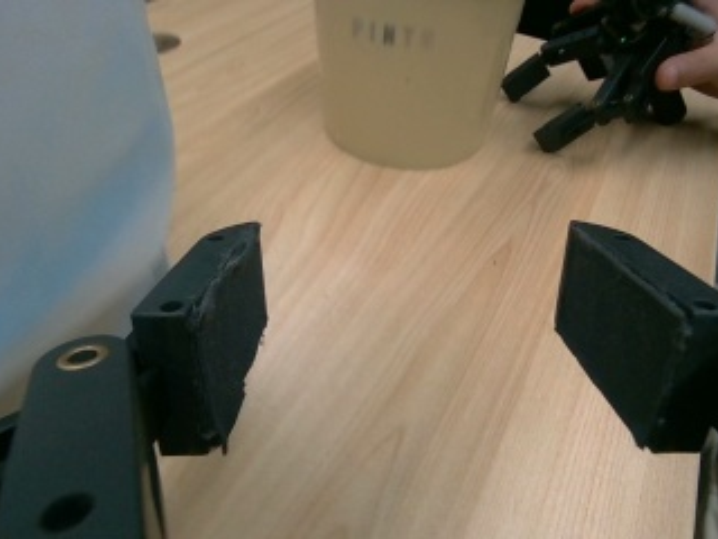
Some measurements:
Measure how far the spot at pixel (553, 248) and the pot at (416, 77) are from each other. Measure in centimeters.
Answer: 13.9 cm.
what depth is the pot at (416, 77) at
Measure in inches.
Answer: 12.1 in.
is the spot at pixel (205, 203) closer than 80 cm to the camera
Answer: Yes.
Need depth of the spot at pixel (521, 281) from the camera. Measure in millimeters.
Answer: 288 mm.
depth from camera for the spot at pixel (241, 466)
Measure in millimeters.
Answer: 212 mm.
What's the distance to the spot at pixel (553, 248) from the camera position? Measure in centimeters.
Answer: 30.8 cm.
